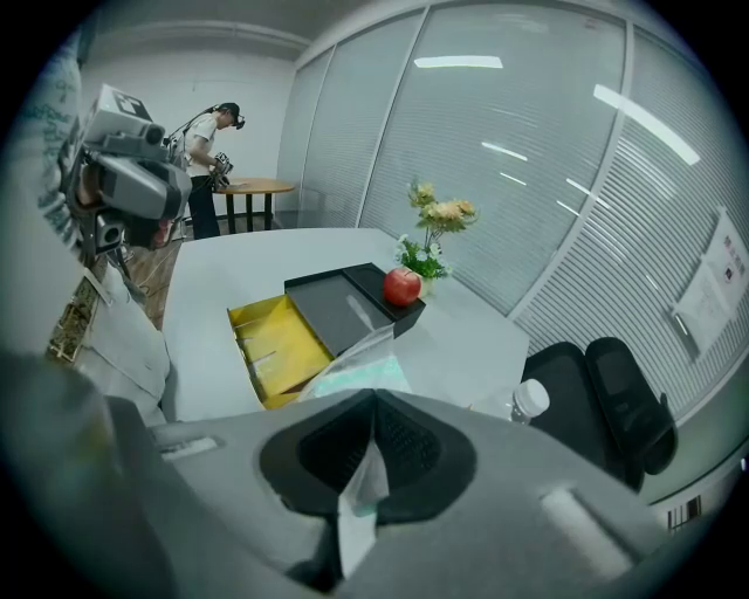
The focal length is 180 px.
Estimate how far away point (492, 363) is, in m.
0.434
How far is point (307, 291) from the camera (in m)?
0.358
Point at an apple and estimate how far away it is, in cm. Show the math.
Location: (403, 286)
Edge pixels: (385, 276), (417, 298)
Size in the image = sqrt((417 - 385)**2 + (298 - 276)**2) = 39 px
Real size ~ 7.8 cm
Distance from the camera = focal length * real size / size in the image = 180 * 7.8 / 39 = 36.0 cm
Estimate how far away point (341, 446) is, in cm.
7.0
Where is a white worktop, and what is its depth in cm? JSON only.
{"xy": [222, 275], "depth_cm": 39.7}
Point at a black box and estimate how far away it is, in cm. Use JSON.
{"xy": [346, 307], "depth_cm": 35.6}
